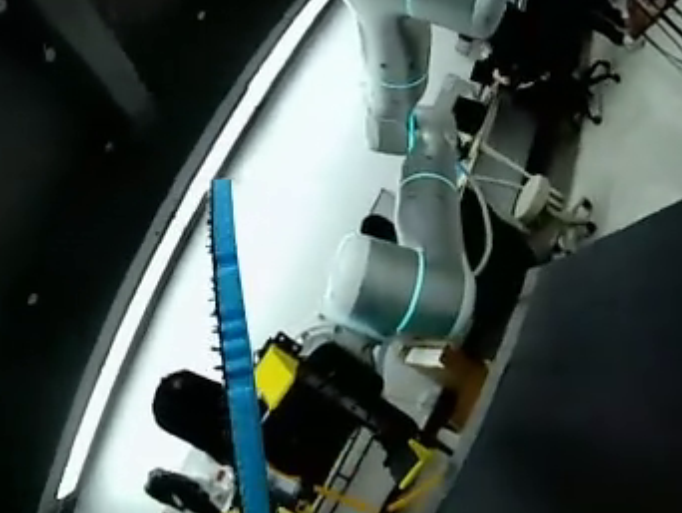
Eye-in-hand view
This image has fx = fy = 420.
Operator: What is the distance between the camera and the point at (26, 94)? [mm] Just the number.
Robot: 1857
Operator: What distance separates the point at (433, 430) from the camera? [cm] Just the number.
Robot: 290.3
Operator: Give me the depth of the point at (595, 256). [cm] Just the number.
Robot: 71.1
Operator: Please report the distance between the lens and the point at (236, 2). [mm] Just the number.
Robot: 3427
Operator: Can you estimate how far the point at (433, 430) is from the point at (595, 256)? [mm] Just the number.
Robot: 2547
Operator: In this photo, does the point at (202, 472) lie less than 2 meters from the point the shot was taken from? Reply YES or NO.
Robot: NO
